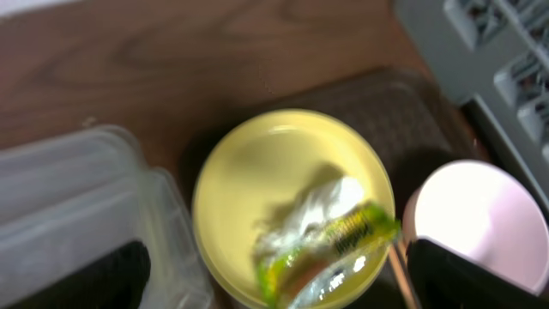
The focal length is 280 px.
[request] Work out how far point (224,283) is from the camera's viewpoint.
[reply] 235 millimeters
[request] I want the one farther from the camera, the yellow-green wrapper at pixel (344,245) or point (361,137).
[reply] Point (361,137)
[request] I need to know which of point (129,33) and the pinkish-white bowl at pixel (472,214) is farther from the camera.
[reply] Point (129,33)
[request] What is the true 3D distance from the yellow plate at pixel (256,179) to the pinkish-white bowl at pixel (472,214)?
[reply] 217 millimeters
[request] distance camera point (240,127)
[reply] 272 millimeters
